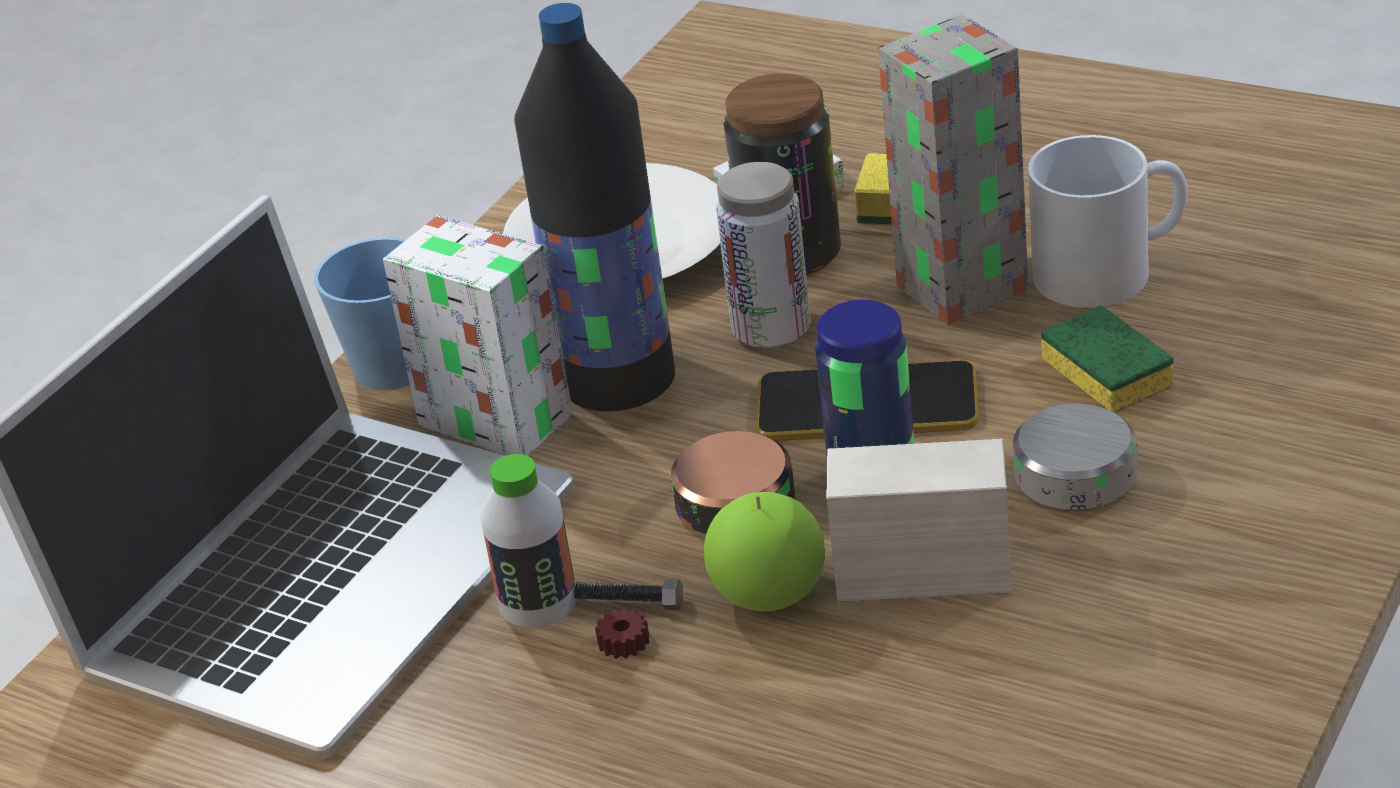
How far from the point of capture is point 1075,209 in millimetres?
1956

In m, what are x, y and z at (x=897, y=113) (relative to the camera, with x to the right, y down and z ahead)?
(0.146, -0.207, 1.945)

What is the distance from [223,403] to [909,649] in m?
0.521

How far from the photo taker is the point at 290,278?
6.272 ft

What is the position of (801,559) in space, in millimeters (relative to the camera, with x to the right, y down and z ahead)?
(66, 108, 1723)

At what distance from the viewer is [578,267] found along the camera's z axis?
189.1 centimetres

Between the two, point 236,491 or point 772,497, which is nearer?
point 772,497

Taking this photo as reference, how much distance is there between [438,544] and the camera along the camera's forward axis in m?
1.841

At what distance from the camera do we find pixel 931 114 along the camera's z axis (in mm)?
1900

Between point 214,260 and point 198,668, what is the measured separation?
0.289 metres

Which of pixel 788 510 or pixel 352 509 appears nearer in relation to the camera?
pixel 788 510

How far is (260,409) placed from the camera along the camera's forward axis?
1899 millimetres

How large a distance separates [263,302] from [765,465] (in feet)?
1.249

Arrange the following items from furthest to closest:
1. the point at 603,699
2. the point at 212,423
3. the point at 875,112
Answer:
the point at 875,112 → the point at 212,423 → the point at 603,699

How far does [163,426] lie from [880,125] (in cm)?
72.9

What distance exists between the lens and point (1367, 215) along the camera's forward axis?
206.4cm

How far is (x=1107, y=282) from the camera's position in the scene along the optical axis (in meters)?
1.992
